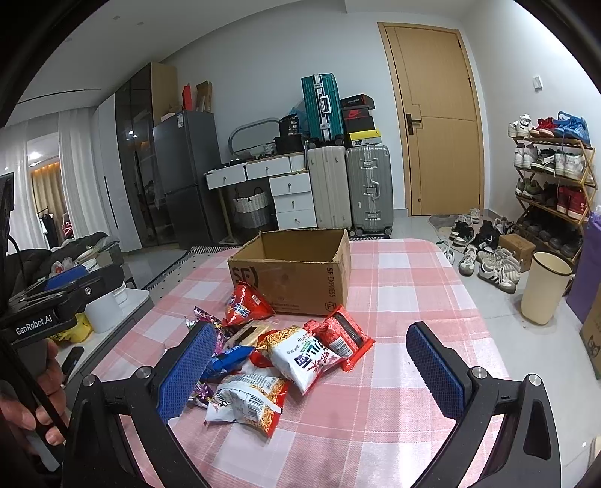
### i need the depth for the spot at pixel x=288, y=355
~259 millimetres

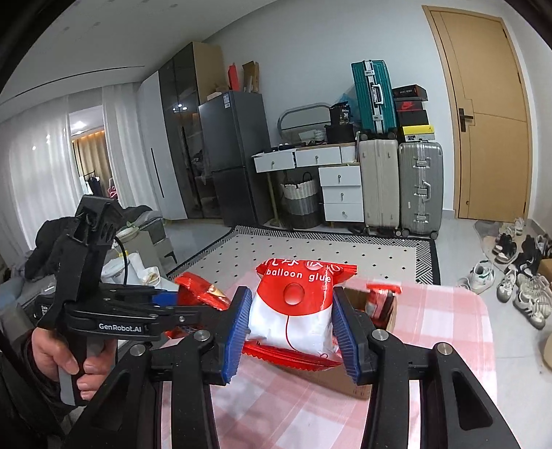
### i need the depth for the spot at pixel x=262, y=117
~2476 millimetres

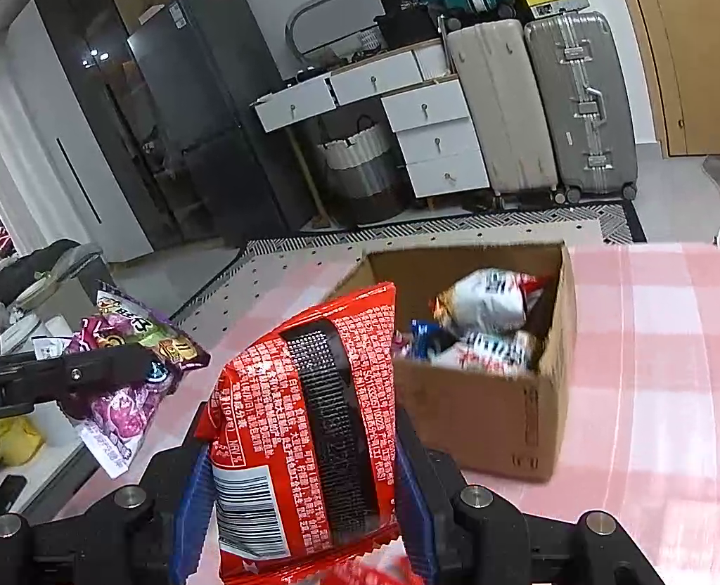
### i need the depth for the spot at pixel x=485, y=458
~302 millimetres

